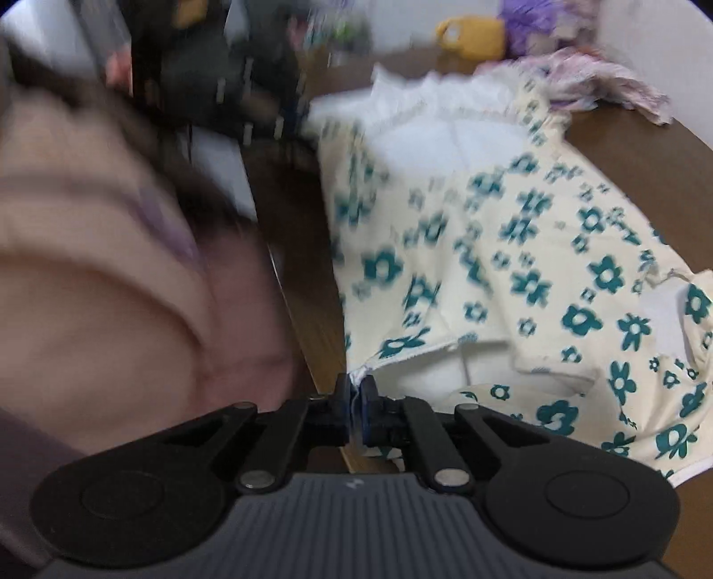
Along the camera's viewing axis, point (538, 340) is 20.5 centimeters out.
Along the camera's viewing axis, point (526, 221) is 26.0 centimeters out.
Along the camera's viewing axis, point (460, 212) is 27.4 centimeters out.
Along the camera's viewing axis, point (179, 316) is 21.2 centimeters out.
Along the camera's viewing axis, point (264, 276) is 28.6 centimeters out.
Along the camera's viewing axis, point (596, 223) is 24.6 centimeters out.
